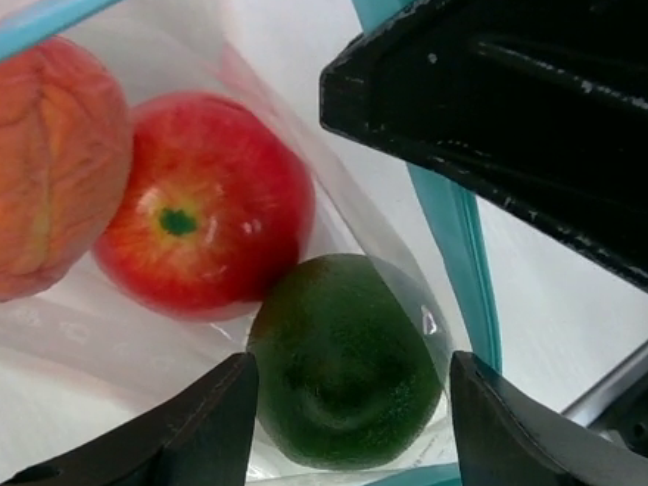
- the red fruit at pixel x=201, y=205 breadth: 57 mm
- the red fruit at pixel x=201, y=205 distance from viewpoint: 172 mm
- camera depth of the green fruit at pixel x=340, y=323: 153 mm
